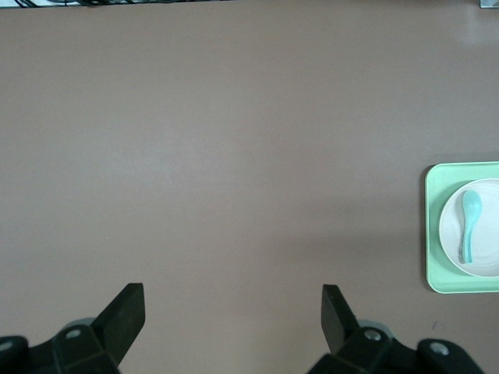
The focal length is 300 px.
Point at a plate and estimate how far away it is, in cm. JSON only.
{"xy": [484, 265], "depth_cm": 61.2}
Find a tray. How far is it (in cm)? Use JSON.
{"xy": [446, 178], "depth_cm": 61.0}
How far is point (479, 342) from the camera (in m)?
0.621
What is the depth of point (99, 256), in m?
0.623
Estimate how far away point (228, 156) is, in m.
0.616
